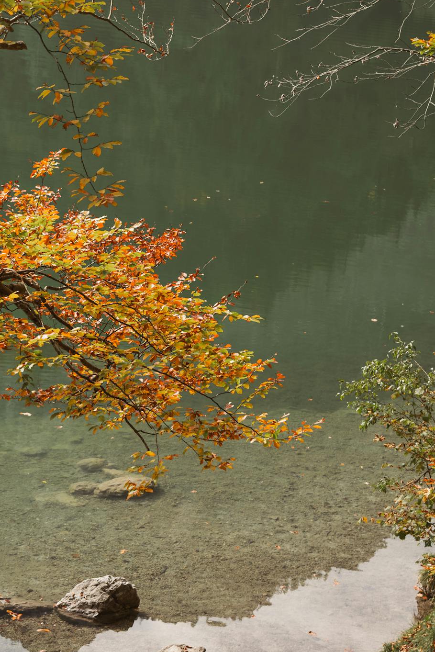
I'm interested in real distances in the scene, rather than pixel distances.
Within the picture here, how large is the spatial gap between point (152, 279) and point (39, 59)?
2485cm

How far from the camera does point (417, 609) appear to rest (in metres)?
9.26

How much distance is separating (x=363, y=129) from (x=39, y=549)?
20347 mm

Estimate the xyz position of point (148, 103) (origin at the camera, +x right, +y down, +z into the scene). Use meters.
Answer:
(-2.02, -6.49, 26.60)

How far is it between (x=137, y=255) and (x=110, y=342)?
0.80 m

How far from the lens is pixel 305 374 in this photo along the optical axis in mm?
14411

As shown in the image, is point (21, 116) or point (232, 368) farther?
point (21, 116)

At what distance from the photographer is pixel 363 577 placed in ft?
32.6

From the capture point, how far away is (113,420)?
5.70m

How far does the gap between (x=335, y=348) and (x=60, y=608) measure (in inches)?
303

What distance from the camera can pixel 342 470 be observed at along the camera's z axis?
1189cm

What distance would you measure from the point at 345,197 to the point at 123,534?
13.9 m

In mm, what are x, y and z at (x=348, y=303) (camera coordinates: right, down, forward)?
(2407, -420, 17320)

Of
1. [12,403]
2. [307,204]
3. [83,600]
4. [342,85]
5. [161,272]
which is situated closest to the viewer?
[83,600]

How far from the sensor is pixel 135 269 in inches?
238

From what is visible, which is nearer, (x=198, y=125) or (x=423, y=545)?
(x=423, y=545)

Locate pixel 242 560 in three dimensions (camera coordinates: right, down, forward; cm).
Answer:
(26, 250, 1005)

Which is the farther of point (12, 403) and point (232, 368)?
point (12, 403)

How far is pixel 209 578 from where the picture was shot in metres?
9.73

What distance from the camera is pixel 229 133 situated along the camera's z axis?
25657 millimetres

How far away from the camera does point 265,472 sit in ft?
38.8

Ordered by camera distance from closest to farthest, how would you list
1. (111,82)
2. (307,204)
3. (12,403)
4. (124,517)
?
(111,82)
(124,517)
(12,403)
(307,204)

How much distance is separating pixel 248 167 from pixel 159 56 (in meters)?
17.1
